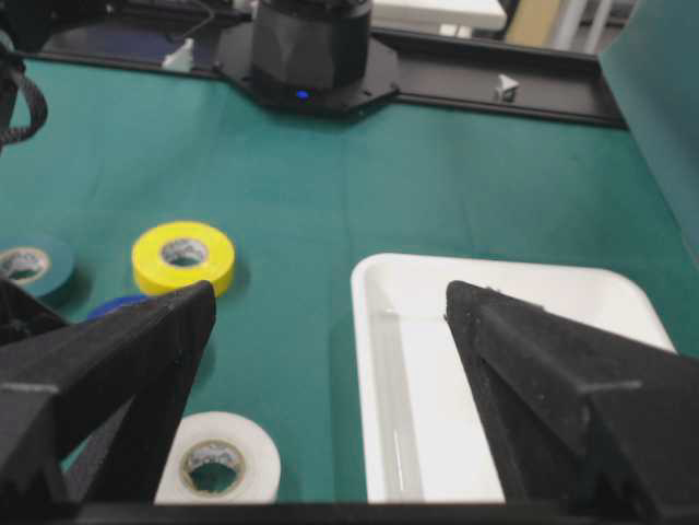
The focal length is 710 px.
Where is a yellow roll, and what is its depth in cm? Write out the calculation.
Location: (176, 254)
Opposite edges: (132, 257), (234, 259)
Apparent size = √((234 - 132)² + (259 - 257)²) = 102 px
Actual size ≈ 7.1 cm
Distance = focal length × actual size / apparent size = 710 × 7.1 / 102 = 49.4 cm
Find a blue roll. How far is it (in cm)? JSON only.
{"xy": [37, 263], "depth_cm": 49.5}
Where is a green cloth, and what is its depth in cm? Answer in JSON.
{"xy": [137, 152], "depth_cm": 63.8}
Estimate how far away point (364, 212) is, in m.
0.613
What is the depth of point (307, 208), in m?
0.607
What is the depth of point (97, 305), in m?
0.491
